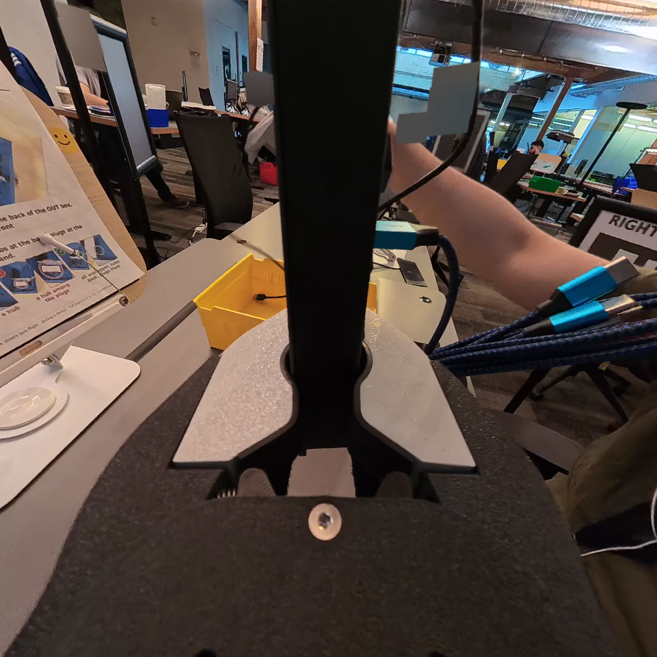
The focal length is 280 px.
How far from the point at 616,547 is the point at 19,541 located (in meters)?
0.605

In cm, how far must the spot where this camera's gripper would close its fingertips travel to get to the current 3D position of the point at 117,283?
33.1

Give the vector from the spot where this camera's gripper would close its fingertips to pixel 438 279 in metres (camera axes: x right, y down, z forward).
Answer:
(1.023, -0.446, 2.409)

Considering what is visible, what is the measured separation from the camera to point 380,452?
0.223ft

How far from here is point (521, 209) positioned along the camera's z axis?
466.7cm

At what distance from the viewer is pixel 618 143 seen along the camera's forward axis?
488.4 centimetres

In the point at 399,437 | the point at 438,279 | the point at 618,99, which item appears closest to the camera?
the point at 399,437

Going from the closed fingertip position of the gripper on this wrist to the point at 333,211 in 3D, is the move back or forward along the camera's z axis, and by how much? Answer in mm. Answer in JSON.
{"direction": "back", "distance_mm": 87}

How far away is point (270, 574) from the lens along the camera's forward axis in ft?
0.141

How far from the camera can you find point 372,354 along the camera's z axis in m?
0.096

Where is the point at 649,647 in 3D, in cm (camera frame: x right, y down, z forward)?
(29.3, 29.2, 25.2)

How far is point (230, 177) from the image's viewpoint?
1.408 m

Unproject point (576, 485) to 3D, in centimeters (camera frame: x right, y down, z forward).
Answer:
(33.6, 21.3, 37.4)

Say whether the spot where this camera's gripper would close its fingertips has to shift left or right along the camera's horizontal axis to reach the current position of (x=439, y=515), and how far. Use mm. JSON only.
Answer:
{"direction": "right", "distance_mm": 21}

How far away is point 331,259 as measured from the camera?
6.3 cm

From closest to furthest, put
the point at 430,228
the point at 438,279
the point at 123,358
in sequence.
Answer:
the point at 430,228 → the point at 123,358 → the point at 438,279

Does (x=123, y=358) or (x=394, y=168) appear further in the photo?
(x=123, y=358)

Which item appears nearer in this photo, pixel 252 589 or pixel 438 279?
pixel 252 589

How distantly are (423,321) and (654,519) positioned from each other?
46.4 centimetres

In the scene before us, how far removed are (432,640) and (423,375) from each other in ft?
0.194

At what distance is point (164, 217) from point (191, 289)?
8.876 feet

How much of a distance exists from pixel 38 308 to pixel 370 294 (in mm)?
492

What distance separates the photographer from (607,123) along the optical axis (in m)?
4.977

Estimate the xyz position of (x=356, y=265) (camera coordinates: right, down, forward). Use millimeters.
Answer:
(6, -15, 64)

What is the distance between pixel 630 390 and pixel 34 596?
2565 mm

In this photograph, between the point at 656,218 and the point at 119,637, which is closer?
the point at 119,637

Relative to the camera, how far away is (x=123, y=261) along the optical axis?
1.163ft
